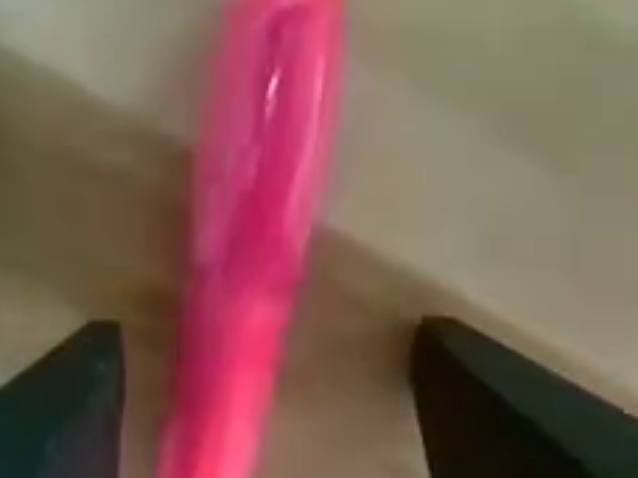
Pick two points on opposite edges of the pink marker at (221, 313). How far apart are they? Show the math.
Physical span ≈ 1.2 cm
Edge pixels: (182, 308), (290, 323)
Apparent span = √((290 − 182)² + (323 − 308)²) = 109 px
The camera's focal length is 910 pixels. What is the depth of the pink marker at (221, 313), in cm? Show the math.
Depth = focal length × physical span / apparent span = 910 × 1.2 / 109 = 10.0 cm
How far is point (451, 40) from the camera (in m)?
0.10
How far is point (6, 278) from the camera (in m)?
0.10
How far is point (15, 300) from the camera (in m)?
0.10
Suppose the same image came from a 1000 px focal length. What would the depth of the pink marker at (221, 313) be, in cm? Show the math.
Depth = focal length × physical span / apparent span = 1000 × 1.2 / 109 = 11.0 cm
